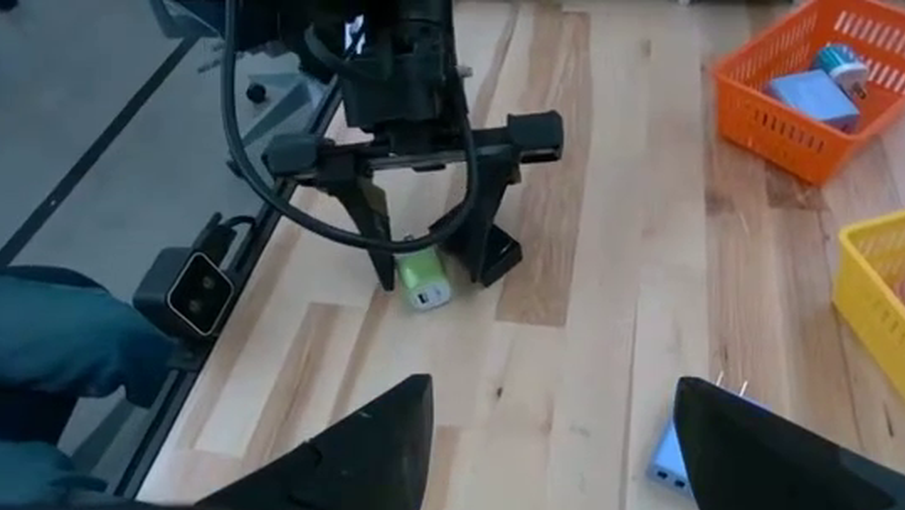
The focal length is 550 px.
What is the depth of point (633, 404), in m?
0.314
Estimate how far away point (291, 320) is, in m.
0.369
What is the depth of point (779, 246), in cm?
36.5
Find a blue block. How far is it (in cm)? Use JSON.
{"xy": [808, 91], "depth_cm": 40.1}
